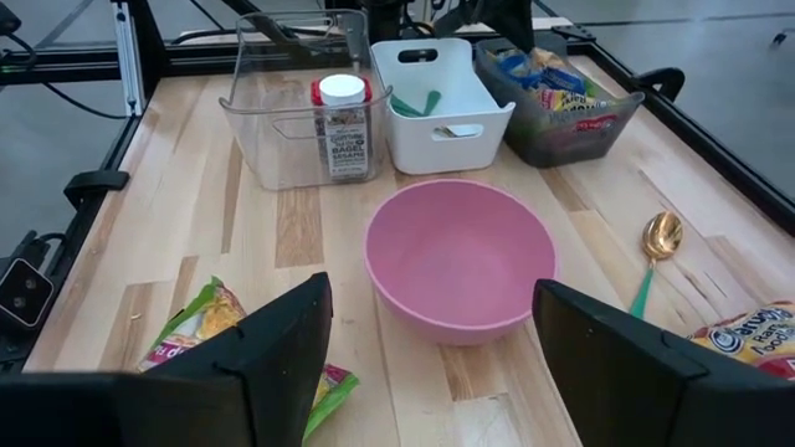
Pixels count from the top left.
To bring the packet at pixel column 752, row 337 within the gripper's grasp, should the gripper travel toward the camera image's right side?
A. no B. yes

B

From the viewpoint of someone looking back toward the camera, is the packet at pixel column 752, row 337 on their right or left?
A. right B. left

B

